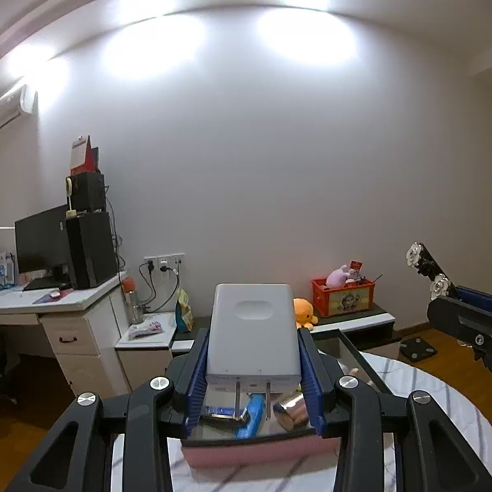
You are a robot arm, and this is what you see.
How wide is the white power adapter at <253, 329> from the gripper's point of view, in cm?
4
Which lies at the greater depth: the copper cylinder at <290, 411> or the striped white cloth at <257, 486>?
copper cylinder
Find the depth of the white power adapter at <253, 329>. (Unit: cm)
11
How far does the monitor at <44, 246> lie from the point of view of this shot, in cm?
115
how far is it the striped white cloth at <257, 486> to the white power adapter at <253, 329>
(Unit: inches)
10
